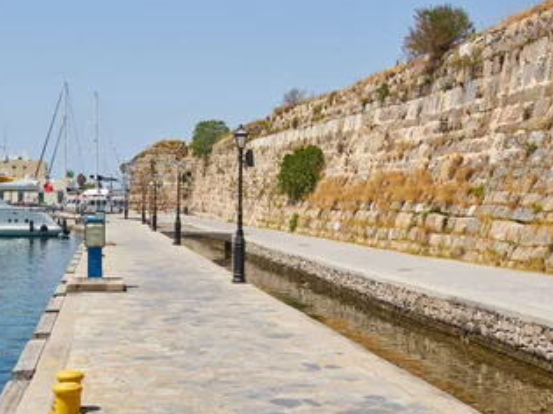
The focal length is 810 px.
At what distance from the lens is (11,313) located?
60.8 ft

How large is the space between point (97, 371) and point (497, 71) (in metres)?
15.9

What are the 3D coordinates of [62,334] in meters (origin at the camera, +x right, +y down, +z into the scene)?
(-2.84, 1.69, 10.61)

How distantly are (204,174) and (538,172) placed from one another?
50362 mm

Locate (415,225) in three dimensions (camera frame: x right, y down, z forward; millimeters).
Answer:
(3858, 497, 23257)

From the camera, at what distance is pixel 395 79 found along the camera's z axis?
93.2ft

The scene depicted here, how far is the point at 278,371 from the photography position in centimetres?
872

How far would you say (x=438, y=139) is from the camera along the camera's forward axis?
24.2 m

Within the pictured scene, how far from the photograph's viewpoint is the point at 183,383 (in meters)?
8.00

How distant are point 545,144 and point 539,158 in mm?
340

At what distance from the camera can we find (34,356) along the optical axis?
9.04 metres

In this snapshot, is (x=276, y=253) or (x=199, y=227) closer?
(x=276, y=253)

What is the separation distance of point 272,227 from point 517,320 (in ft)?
93.7

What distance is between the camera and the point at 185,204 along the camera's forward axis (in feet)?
254

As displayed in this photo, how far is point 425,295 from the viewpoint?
1407 cm

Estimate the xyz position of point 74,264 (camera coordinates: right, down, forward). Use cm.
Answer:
(-589, 168, 2323)

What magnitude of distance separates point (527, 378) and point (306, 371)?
130 inches

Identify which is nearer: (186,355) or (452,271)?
(186,355)

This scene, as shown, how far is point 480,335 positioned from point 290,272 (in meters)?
11.1

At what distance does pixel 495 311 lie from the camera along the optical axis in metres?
11.8

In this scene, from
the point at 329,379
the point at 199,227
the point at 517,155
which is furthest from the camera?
the point at 199,227

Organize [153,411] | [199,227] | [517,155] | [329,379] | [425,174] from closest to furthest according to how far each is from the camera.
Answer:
1. [153,411]
2. [329,379]
3. [517,155]
4. [425,174]
5. [199,227]
